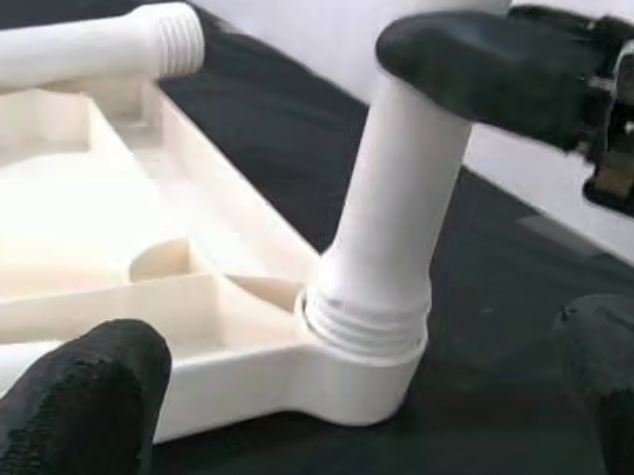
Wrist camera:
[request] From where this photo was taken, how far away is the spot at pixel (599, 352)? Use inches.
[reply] Approx. 3.3 inches.
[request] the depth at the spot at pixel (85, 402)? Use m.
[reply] Approx. 0.074 metres.
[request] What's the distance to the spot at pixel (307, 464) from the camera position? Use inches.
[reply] Approx. 9.7 inches.
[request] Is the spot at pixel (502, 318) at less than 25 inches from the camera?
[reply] Yes.
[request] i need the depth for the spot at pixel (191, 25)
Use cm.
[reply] Approx. 42.0 centimetres.
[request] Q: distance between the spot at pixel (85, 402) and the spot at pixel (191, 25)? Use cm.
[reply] Approx. 38.0 centimetres.
